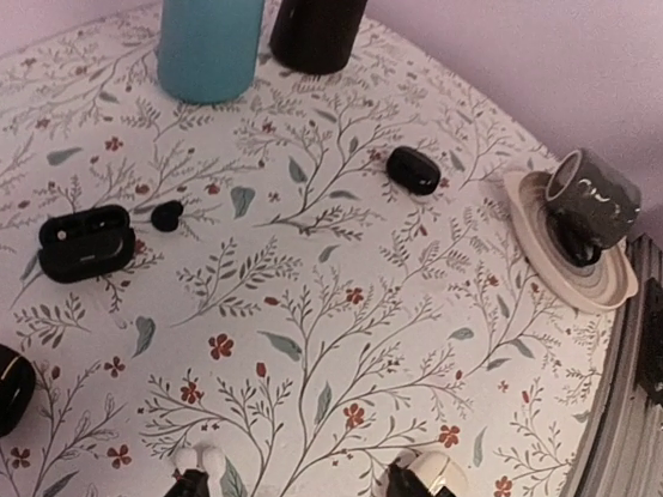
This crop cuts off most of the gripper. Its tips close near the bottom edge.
Please estimate the fingertips' distance from the teal vase. A rough figure will do. Tell me briefly. About 13 inches straight-line.
